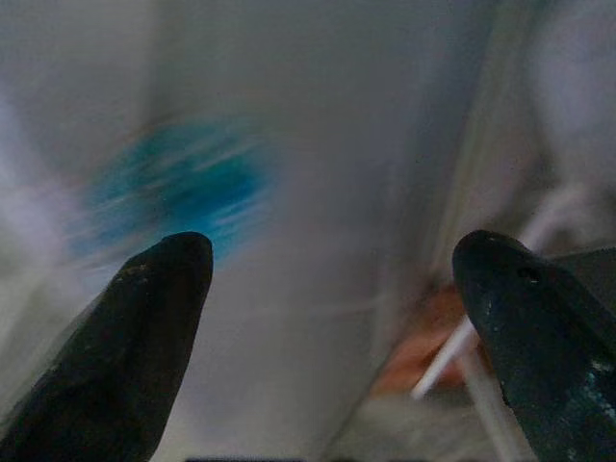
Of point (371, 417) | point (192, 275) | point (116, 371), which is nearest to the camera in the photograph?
point (116, 371)

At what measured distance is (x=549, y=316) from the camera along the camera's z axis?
68 mm

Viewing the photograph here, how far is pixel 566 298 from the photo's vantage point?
0.067 metres

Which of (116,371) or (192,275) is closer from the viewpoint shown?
(116,371)

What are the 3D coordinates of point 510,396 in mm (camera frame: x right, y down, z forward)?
(40, 33, 78)

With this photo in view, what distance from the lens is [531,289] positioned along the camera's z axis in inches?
2.87

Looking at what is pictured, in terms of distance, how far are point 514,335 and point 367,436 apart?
0.891 m

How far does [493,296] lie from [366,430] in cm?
87.4

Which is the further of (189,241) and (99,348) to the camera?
(189,241)

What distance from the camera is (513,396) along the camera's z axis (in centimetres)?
7.6

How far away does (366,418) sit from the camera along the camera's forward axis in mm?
831

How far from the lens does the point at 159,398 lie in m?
0.070

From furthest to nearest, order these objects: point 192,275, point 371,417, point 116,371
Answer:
point 371,417, point 192,275, point 116,371

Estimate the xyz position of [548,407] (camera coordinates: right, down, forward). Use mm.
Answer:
(41, 30, 66)

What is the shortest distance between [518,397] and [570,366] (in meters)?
0.017

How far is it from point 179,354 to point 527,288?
69mm

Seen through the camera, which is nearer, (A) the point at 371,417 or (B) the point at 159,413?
(B) the point at 159,413

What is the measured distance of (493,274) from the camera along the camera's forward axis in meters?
0.084

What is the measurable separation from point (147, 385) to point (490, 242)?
80mm

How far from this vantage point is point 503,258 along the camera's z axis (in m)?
0.084

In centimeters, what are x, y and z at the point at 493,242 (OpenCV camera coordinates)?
(4.4, 0.2, 9.3)

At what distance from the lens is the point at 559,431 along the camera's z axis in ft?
0.211
